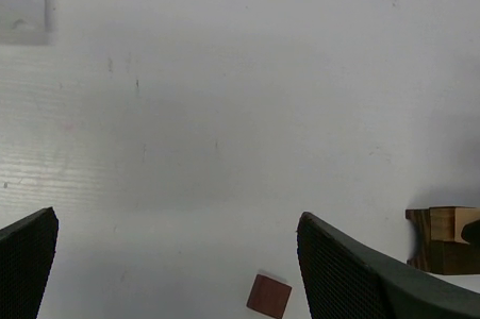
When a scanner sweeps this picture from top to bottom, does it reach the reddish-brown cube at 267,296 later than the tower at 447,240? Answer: yes
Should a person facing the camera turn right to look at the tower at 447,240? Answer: no
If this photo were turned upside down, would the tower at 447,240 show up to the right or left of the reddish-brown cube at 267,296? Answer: left
